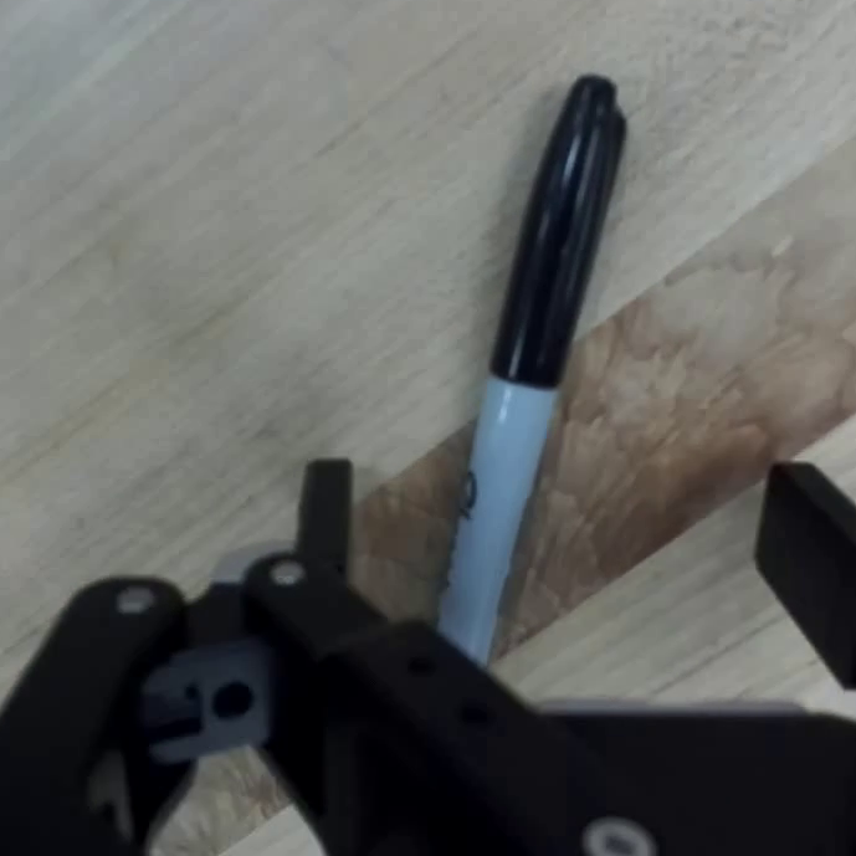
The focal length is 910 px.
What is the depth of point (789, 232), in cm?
15.9
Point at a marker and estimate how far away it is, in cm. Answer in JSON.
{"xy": [572, 189], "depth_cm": 14.7}
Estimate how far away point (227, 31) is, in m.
0.150
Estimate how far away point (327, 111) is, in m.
0.153
